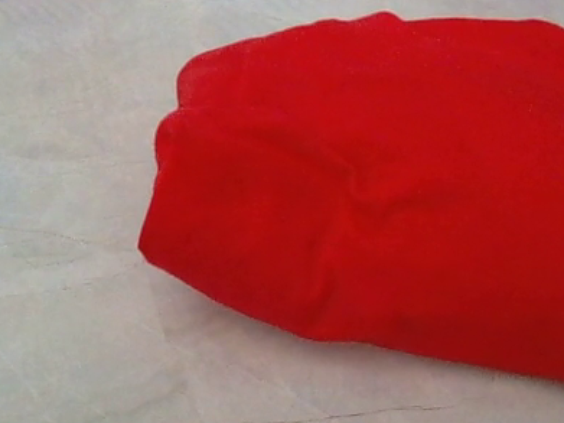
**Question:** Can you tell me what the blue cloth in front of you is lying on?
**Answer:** The cloth is red, not blue, and it's lying on a pale greyish surface.

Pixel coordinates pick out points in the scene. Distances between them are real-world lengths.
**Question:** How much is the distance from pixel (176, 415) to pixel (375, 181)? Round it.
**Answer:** 10 cm

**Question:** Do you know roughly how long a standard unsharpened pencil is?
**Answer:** A standard unsharpened pencil is about 19 centimetres long.

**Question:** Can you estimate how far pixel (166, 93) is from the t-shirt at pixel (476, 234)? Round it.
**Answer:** 20 cm

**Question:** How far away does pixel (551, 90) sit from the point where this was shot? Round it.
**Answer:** 19 cm

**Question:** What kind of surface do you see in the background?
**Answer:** It's a pale, greyish surface with a few thin lines or cracks.

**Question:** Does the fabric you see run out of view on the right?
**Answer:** Yes, it does.

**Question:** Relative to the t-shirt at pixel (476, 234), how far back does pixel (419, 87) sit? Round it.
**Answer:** 4 cm

